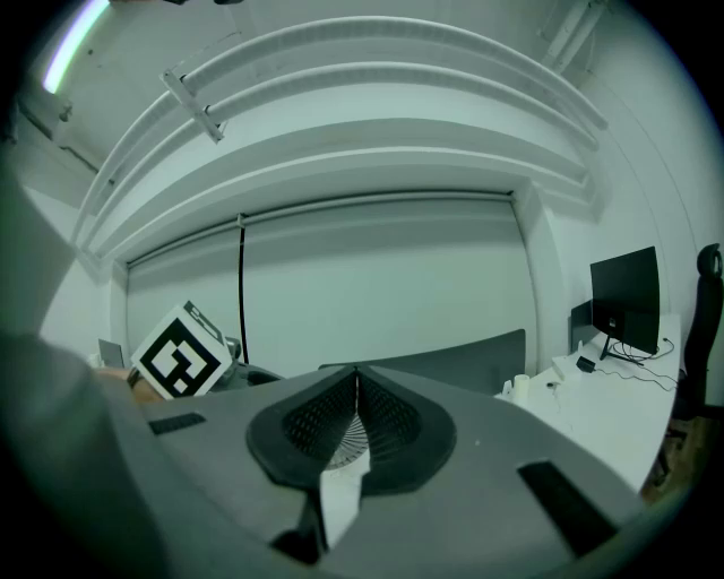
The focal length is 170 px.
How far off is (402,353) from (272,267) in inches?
31.21

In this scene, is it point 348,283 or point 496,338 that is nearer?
point 496,338

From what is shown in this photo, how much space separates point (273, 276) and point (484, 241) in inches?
46.37

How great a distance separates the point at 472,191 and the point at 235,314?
1557 millimetres

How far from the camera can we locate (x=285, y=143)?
663mm

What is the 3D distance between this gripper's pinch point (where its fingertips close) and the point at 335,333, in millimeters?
715

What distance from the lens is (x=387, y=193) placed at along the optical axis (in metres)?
0.852

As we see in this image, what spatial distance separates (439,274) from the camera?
81.2 centimetres

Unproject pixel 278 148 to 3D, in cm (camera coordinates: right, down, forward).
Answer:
(-42.4, -70.1, 68.7)

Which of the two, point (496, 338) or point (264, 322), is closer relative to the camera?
point (496, 338)

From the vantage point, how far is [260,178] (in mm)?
697

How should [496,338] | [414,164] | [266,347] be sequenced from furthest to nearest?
[266,347] → [414,164] → [496,338]

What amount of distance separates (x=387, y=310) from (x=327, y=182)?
0.688 meters

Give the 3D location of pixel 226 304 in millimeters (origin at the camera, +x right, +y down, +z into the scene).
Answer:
(-780, 113, 837)

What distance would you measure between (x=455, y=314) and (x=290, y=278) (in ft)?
2.792

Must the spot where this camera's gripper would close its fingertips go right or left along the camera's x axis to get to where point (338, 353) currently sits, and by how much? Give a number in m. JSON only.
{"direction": "left", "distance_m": 0.101}

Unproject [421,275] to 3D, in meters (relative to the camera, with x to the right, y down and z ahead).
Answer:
(0.294, -0.049, 0.814)

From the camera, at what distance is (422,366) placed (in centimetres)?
51.0

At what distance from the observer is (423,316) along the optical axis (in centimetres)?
78.5

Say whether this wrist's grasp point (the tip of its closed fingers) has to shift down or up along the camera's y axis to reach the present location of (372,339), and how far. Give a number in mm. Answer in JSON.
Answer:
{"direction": "down", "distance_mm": 203}

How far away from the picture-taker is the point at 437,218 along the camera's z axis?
85.4cm

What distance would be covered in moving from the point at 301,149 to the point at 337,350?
1.033 metres

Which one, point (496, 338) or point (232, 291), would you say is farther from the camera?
point (232, 291)

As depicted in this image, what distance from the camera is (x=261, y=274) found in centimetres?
84.7

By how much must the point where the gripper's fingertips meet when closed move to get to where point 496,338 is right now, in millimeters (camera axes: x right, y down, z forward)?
(495, 141, 406)

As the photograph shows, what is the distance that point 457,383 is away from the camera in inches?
19.76

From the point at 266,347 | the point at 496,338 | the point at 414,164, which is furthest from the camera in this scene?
the point at 266,347
